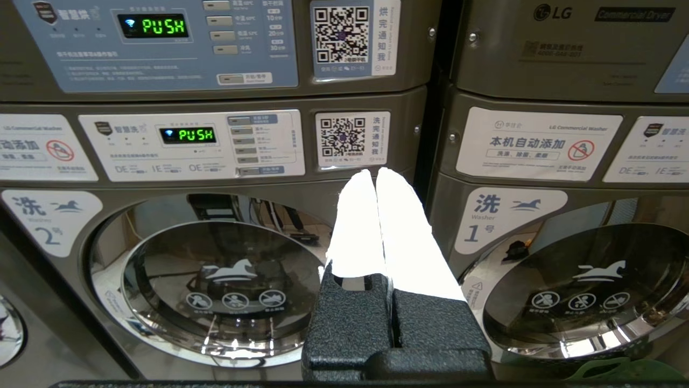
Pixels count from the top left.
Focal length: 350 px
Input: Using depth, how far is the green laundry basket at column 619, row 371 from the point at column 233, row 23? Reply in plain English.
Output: Straight line: 1.164 m.
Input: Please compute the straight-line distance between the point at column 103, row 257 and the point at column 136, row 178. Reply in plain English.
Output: I'd say 0.224 m.
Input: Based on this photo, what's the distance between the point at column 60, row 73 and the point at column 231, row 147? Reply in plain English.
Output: They're about 0.206 m apart.
